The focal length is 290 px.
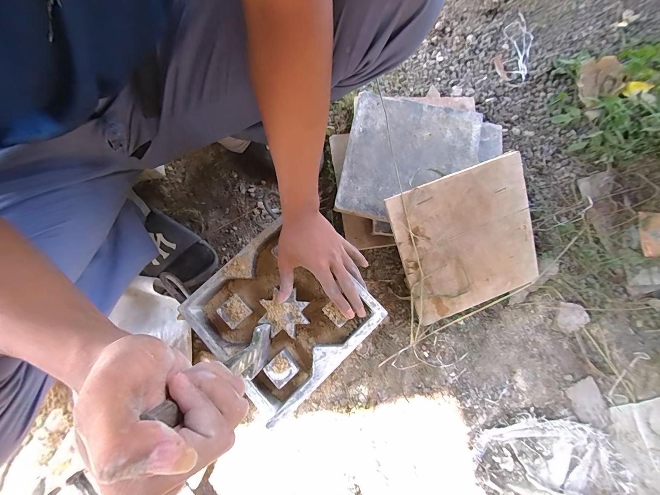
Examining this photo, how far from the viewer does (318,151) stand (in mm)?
365

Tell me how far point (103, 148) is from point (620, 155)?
890mm

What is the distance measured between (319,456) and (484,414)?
30.7 cm

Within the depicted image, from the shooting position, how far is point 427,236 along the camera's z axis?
0.50 m

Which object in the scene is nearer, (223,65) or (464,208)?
(223,65)

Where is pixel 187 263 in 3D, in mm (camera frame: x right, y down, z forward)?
(-273, 30, 548)

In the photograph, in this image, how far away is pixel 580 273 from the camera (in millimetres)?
557

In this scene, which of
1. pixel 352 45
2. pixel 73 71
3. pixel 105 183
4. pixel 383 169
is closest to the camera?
pixel 73 71

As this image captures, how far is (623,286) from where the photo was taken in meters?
0.55

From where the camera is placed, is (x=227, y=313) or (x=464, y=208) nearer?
(x=227, y=313)

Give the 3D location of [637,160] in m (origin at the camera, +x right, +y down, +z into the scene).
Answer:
(0.612, -0.173, 0.571)

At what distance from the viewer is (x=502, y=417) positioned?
0.52 meters

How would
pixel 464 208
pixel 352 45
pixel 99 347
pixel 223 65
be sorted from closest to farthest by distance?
pixel 99 347, pixel 352 45, pixel 223 65, pixel 464 208

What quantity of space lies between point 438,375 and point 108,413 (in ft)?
1.77

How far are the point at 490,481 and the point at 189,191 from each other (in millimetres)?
784

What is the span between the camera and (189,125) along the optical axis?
1.314 ft

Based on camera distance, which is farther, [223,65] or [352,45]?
[223,65]

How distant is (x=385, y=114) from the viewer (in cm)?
56.1

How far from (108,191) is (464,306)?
0.60 meters

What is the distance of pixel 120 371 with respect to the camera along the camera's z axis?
14.3 centimetres

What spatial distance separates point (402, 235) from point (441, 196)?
3.63 inches

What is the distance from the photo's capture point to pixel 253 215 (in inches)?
23.93

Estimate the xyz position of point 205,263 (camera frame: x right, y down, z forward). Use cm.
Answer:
(-24.6, 3.1, 56.5)
